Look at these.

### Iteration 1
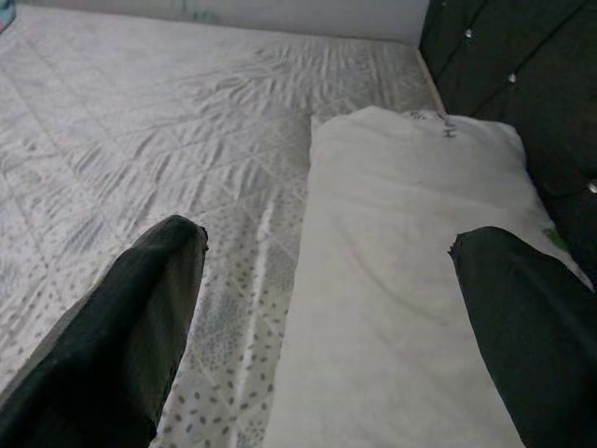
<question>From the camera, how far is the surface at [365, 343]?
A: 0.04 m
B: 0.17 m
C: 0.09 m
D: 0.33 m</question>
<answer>D</answer>
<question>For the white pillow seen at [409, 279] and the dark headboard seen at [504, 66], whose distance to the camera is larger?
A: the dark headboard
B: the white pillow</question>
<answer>A</answer>
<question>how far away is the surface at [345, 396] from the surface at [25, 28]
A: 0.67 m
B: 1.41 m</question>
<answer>B</answer>
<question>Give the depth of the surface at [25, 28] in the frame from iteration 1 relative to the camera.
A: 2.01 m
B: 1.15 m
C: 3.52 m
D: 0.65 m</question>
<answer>B</answer>
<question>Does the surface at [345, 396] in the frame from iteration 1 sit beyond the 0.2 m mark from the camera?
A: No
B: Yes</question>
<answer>B</answer>

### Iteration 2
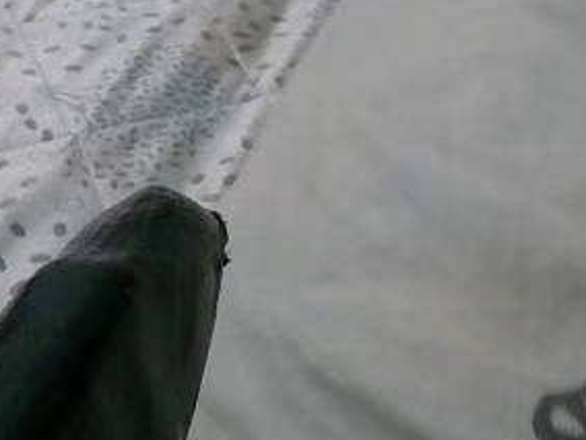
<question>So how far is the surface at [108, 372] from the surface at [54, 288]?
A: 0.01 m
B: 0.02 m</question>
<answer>A</answer>
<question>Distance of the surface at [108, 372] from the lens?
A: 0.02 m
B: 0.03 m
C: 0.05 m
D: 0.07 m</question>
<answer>D</answer>

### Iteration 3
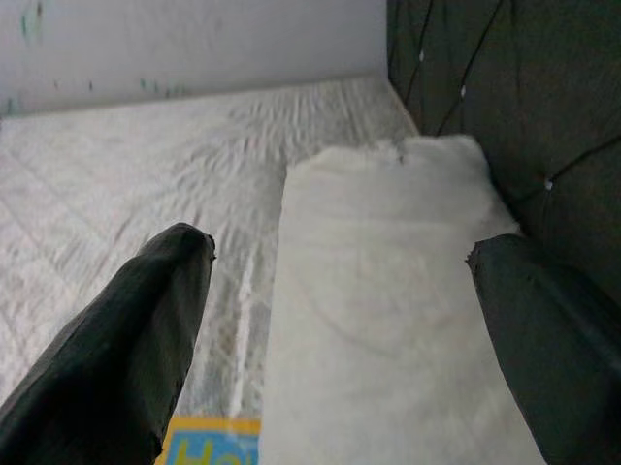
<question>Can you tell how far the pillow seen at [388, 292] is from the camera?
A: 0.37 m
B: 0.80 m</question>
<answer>A</answer>
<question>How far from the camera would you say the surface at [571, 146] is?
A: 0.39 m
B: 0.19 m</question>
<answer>A</answer>
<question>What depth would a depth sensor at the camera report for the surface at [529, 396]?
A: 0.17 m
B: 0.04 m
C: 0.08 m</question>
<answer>C</answer>
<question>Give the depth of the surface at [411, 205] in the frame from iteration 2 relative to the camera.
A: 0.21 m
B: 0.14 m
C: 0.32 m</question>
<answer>A</answer>
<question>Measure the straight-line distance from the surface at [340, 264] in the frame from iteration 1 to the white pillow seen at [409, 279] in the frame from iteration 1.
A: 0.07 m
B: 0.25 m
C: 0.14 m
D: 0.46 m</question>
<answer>A</answer>
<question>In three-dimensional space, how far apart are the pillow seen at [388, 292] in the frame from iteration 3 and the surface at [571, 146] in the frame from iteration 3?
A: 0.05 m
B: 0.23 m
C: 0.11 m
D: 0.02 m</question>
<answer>B</answer>
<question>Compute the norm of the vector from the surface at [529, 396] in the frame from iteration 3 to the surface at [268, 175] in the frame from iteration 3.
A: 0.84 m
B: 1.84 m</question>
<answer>A</answer>
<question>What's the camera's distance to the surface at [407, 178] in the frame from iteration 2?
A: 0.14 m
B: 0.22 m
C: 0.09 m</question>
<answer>B</answer>
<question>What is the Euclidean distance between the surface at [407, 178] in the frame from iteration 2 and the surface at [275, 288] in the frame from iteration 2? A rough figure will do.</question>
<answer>0.05 m</answer>
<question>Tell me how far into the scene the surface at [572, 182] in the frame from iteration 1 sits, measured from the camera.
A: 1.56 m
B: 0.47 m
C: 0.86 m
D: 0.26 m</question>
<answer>B</answer>
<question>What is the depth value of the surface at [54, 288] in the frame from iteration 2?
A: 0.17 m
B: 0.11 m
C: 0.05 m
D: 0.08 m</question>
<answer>D</answer>
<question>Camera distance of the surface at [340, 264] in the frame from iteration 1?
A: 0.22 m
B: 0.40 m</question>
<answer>B</answer>
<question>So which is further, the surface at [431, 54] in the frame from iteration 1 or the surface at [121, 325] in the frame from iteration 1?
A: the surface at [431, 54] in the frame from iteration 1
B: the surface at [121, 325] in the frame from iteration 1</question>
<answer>A</answer>
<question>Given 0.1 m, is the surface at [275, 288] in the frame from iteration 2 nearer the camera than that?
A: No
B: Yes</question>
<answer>A</answer>
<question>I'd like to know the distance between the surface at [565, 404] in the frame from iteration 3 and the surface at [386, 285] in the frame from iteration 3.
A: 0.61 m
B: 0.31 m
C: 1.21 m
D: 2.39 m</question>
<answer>B</answer>
